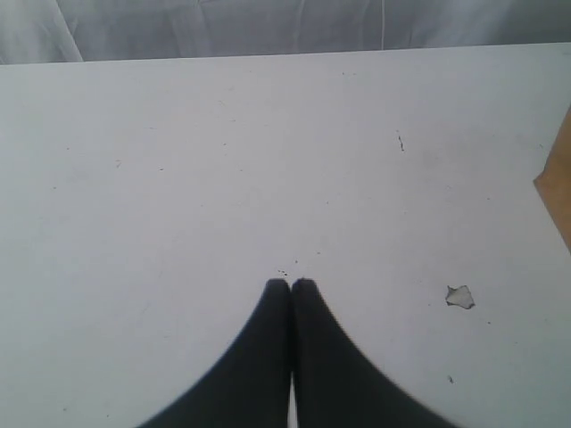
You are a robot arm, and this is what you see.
Q1. What is the depth value of pixel x=233, y=75?
A1. 68.1 centimetres

Q2. What is the depth value of pixel x=53, y=390?
A2. 30.4 centimetres

Q3. What is the depth value of pixel x=223, y=199?
A3. 45.1 centimetres

Q4. What is the depth value of pixel x=118, y=390?
A4. 30.3 centimetres

Q5. What is the depth value of pixel x=263, y=192?
A5. 45.5 centimetres

Q6. What is the depth value of pixel x=152, y=275?
A6. 37.8 centimetres

Q7. what depth is pixel x=446, y=186 at
A7. 44.3 centimetres

Q8. Measure the straight-line distance from pixel x=118, y=390 to pixel x=446, y=186.
A8. 34.0 centimetres

